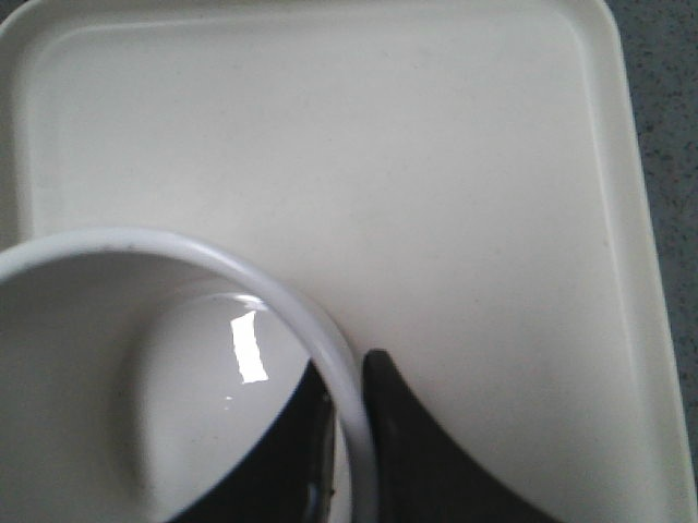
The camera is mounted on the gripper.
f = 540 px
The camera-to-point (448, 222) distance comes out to 7.7 in.
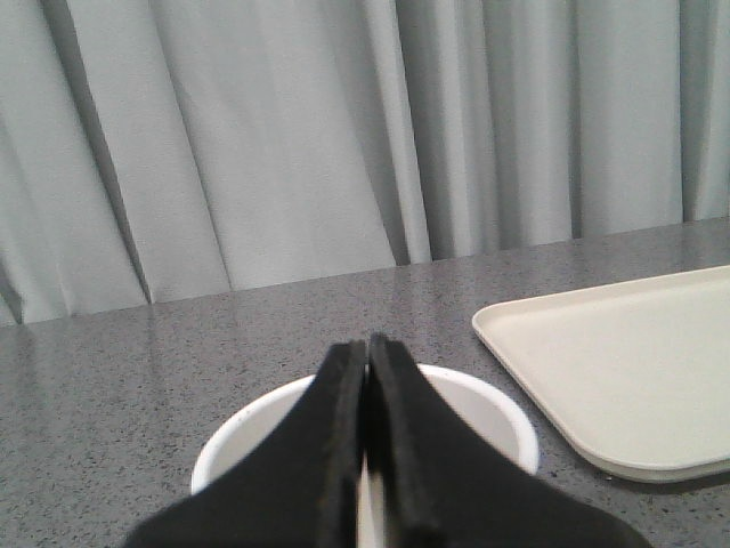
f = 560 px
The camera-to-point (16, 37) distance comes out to 21.4 in.
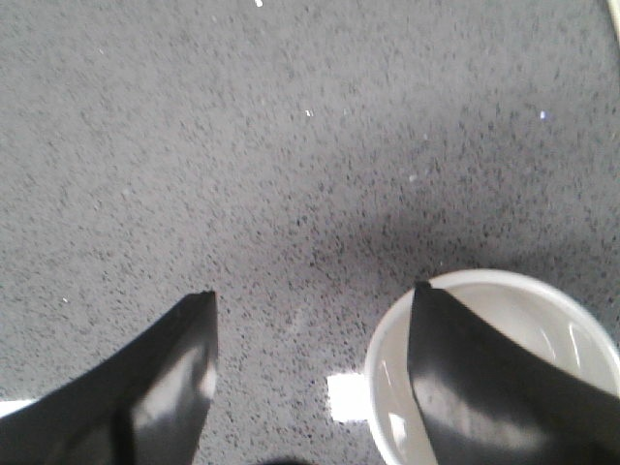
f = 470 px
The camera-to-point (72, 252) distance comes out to 13.7 in.
